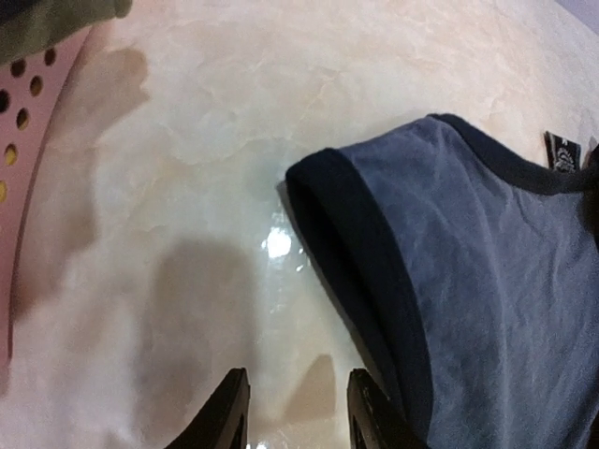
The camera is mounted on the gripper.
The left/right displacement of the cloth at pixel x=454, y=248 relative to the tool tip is 6 cm right.
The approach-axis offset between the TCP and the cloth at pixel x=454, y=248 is 4 cm.
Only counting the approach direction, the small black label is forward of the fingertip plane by 10 cm.
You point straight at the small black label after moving 18 cm right and 6 cm up.
